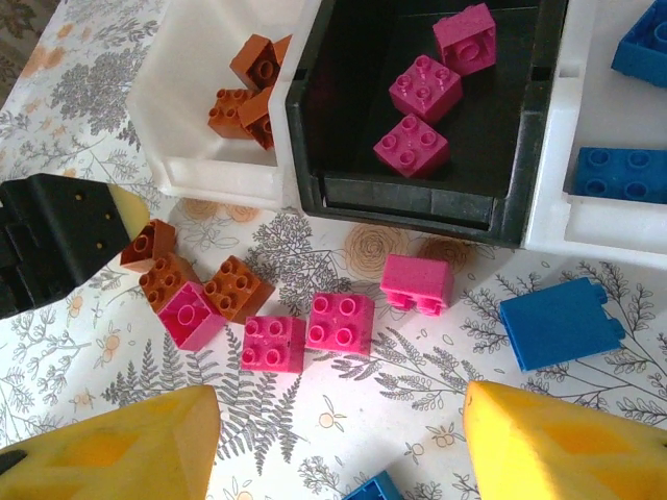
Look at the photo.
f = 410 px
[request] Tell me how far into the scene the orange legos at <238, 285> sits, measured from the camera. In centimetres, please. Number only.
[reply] 25.2
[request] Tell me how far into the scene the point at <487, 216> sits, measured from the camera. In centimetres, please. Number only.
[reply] 19.4
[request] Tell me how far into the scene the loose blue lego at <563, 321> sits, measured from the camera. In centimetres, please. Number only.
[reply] 17.3
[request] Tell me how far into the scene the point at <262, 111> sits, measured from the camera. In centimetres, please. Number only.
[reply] 27.2
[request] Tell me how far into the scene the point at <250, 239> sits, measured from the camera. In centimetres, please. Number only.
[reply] 28.6
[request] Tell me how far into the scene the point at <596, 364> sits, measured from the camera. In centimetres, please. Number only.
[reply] 19.1
